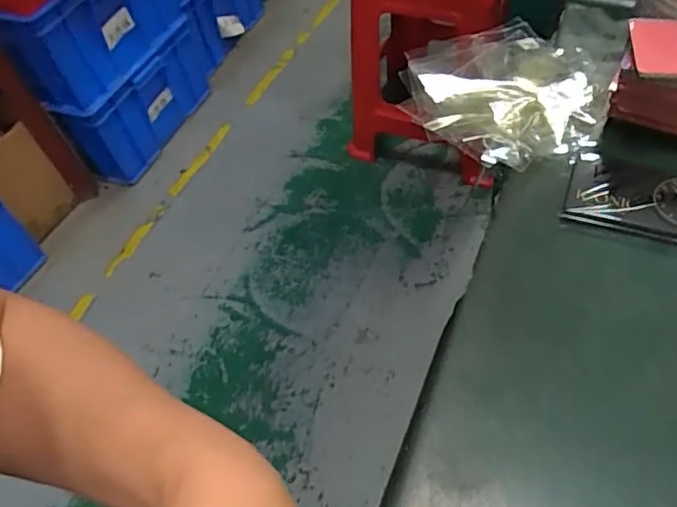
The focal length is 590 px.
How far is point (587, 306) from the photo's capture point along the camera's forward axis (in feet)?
0.981

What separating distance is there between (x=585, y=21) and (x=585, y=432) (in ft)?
1.095

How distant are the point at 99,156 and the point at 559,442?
140.6 cm

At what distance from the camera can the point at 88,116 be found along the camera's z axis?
1347 millimetres

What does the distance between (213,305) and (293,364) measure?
0.735 feet

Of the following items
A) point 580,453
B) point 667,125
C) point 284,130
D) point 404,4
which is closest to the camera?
point 580,453

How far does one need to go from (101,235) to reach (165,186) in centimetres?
18.4

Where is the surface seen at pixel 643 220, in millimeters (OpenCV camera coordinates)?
(173, -19, 315)

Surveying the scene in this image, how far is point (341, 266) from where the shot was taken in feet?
4.245

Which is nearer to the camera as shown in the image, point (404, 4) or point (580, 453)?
point (580, 453)

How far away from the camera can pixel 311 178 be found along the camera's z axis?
147.6 cm

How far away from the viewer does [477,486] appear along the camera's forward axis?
0.256m

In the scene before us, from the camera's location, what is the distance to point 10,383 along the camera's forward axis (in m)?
0.302

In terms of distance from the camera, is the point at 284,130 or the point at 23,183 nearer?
the point at 23,183

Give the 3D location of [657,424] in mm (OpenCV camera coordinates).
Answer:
(147, 79, 258)

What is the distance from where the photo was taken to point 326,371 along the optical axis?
3.731ft

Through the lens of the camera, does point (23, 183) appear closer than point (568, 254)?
No

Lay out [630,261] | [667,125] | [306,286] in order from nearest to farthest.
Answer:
1. [630,261]
2. [667,125]
3. [306,286]

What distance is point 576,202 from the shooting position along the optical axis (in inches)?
12.93

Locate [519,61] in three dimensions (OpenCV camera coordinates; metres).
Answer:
(0.131, -0.139, 0.409)

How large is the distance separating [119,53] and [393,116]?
0.624m

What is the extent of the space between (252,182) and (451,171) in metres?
0.496

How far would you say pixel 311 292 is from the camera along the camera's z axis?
125.7 cm
